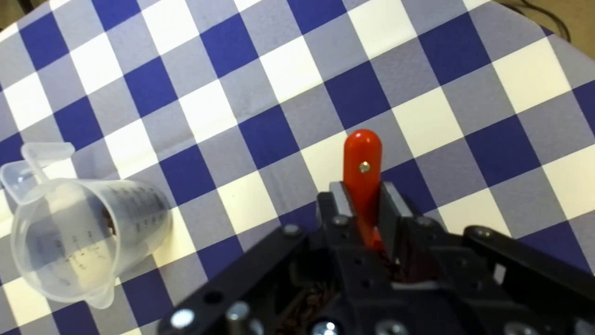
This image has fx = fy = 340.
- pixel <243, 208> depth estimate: 30.2 cm
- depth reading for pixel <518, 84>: 26.3 cm
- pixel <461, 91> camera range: 27.0 cm
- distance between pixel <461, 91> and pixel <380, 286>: 23.2 cm
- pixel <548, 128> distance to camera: 26.2 cm
